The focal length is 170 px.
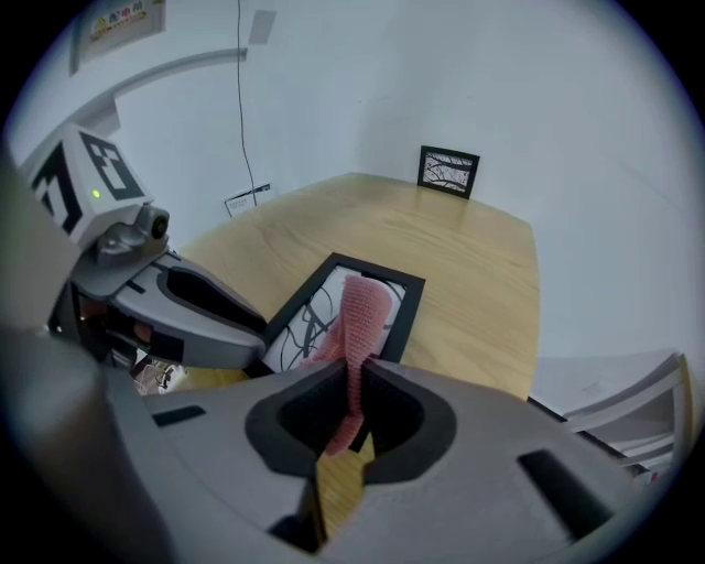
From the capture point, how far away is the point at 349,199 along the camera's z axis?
0.357 meters

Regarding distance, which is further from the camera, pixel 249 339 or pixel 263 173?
pixel 263 173

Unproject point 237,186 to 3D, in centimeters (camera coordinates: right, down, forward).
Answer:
(-64.7, -50.8, 74.5)

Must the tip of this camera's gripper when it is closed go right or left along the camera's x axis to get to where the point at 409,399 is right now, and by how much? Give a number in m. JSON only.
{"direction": "right", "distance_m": 0.030}

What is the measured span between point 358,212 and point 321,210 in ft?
0.258

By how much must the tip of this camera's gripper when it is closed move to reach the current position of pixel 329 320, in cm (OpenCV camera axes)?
(-1.4, -1.6, 3.6)

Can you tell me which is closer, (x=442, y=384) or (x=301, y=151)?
(x=442, y=384)

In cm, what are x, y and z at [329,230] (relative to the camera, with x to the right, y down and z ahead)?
(-3.9, -7.7, 26.5)

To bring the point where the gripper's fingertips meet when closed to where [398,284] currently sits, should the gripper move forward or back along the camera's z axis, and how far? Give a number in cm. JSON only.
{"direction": "forward", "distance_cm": 5.9}

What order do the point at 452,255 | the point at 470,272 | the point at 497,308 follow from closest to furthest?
1. the point at 497,308
2. the point at 470,272
3. the point at 452,255

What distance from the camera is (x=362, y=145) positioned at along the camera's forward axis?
0.472 metres

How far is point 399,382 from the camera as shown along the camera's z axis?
0.225 feet

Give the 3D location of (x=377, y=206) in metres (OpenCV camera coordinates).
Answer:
(0.048, -0.146, 0.322)

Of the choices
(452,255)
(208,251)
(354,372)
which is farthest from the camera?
(208,251)

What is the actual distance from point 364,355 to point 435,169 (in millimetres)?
474

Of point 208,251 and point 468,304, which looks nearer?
point 468,304

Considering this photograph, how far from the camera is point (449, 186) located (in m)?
0.364

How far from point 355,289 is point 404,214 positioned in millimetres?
238

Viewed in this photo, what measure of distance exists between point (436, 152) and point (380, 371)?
1.597 feet

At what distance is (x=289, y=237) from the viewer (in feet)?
0.858

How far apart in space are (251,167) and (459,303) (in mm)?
1111

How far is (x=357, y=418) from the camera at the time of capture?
93 mm

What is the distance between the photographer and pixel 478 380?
102 millimetres

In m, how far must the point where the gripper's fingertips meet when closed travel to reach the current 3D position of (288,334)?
0.057

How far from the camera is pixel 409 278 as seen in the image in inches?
6.59

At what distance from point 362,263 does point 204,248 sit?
33.4 cm

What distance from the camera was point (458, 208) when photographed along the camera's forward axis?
31.0 cm
